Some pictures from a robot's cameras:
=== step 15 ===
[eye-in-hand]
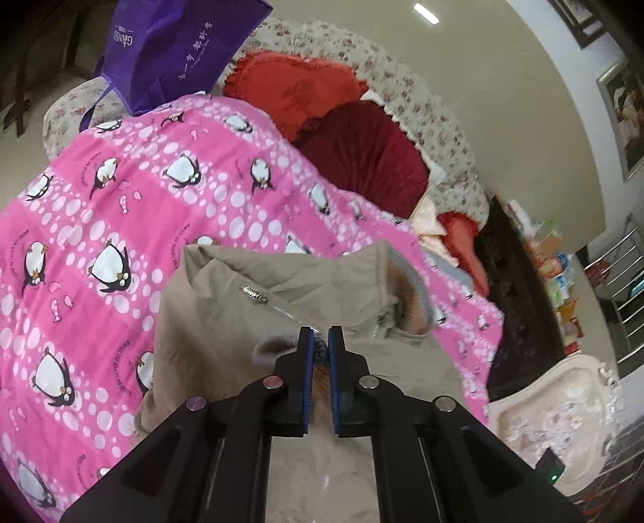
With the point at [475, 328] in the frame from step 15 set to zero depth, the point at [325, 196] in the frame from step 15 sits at -8.1 in.
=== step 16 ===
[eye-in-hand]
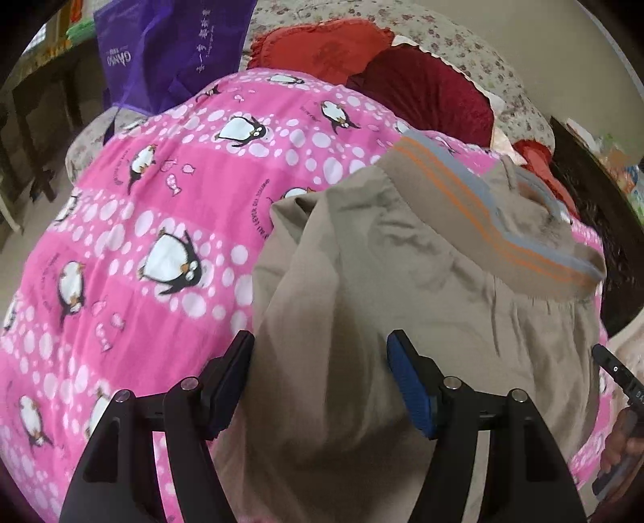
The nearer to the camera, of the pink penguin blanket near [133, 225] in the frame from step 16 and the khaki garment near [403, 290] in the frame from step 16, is the khaki garment.
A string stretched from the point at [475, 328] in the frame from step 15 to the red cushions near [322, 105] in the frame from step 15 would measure 31.2 in.
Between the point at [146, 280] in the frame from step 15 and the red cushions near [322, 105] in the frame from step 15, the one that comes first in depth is the point at [146, 280] in the frame from step 15.
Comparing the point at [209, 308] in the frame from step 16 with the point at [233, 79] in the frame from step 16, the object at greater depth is the point at [233, 79] in the frame from step 16.
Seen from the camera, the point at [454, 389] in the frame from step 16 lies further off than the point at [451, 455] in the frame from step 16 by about 0.9 in.
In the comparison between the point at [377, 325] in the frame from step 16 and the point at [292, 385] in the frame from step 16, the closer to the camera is the point at [292, 385] in the frame from step 16.
